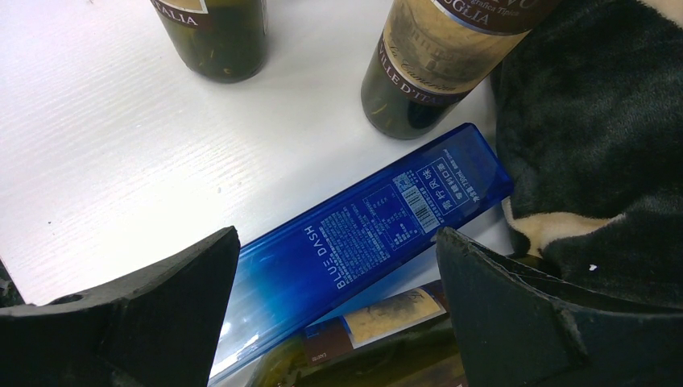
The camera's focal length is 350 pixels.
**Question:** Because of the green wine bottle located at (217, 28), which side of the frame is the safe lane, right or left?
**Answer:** Right

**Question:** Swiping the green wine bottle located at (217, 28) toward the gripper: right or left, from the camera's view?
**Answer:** Right

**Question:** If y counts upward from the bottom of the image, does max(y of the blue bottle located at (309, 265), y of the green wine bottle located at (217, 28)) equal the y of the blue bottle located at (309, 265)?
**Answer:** No

